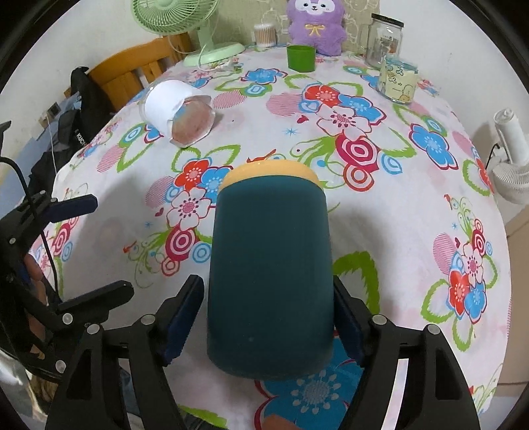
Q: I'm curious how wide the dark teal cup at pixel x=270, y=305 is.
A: 6.0 cm
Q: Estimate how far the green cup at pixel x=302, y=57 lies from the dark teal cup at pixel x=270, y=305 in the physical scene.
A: 37.1 cm
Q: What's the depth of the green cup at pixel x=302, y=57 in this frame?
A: 25.5 cm
